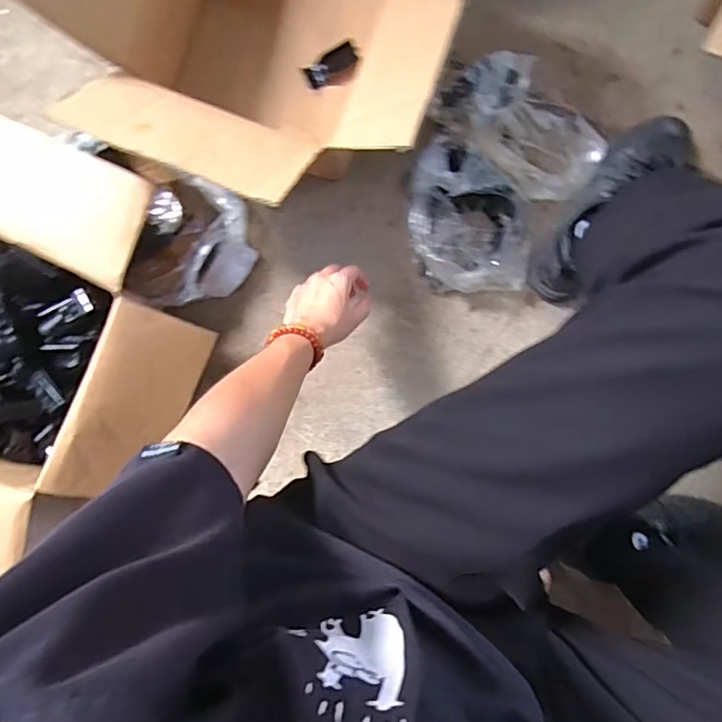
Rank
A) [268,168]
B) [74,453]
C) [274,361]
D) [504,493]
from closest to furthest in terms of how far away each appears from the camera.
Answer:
[504,493] < [274,361] < [268,168] < [74,453]

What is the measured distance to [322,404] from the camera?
0.759 metres

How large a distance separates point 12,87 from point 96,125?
0.392 m

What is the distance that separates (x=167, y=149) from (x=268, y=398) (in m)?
0.313

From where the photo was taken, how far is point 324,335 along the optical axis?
557mm

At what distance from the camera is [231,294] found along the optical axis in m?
0.783

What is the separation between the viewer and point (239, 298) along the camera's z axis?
78.5cm

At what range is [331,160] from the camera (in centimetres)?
67.7

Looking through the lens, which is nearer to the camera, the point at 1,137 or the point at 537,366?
the point at 537,366

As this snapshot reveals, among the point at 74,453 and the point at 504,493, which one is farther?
the point at 74,453

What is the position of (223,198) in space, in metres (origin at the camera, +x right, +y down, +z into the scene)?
(-0.197, -0.233, 0.758)

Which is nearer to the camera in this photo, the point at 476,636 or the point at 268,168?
the point at 476,636

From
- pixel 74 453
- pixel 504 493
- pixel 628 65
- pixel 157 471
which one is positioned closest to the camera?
pixel 157 471

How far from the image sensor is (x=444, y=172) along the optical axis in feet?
2.159

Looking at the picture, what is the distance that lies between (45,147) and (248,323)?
332 millimetres

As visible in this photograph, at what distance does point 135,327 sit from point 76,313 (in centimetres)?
7.7

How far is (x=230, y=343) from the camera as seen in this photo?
0.757 metres

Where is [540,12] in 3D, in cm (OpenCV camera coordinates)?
(26.3, -51.1, 77.4)

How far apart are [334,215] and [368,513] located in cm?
51.7

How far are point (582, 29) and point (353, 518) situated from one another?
783mm

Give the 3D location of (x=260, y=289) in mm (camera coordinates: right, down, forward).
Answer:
(-146, -104, 770)

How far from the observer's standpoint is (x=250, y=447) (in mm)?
395

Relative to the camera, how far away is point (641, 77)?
0.731 m
